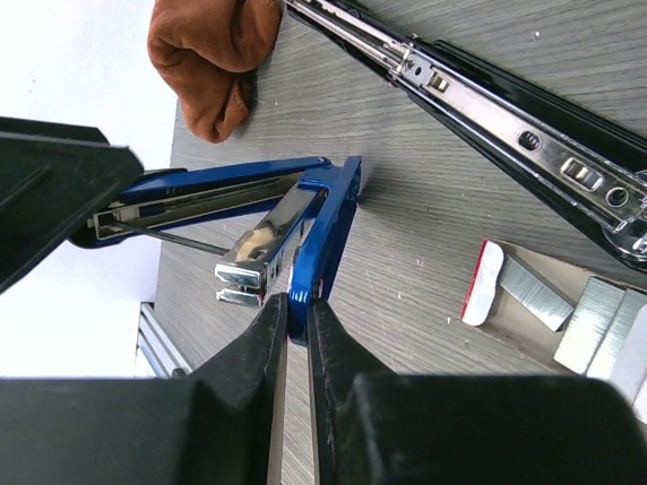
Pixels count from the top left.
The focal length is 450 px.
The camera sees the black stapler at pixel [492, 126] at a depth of 173 mm.
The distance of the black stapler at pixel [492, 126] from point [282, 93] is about 230 mm.
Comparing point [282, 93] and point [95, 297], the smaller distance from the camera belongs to point [282, 93].
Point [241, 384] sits 75 mm from the camera.
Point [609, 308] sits 156 mm from the camera.
